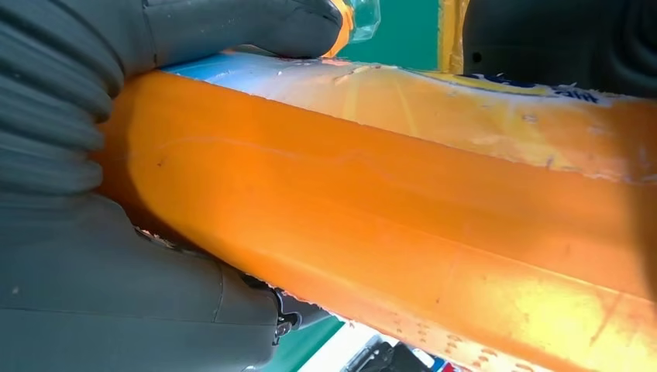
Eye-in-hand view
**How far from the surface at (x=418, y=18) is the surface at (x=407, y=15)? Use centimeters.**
1.4 cm.

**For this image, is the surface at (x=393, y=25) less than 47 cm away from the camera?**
Yes.

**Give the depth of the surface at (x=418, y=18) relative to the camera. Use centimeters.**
36.0 cm.

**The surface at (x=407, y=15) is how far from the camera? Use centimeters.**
35.4 cm.

